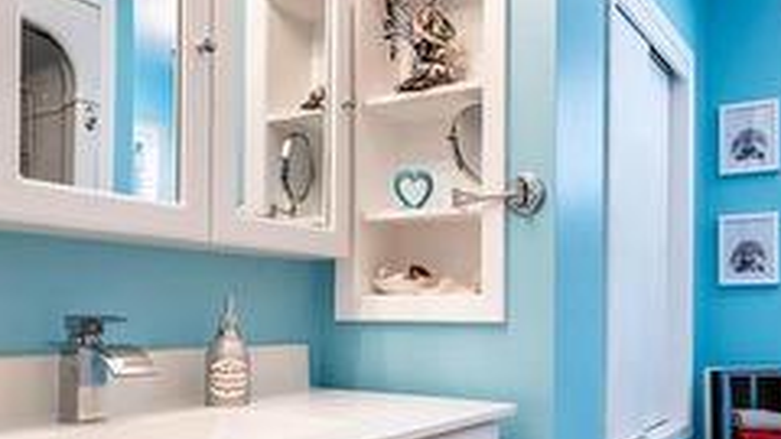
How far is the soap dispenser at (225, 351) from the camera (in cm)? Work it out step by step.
Edges: (228, 296), (228, 406)
Real size ~ 22.9 cm
Apparent size = 406 - 296 = 110 px
Focal length ~ 740 px
Depth = focal length * real size / apparent size = 740 * 22.9 / 110 = 154.1 cm
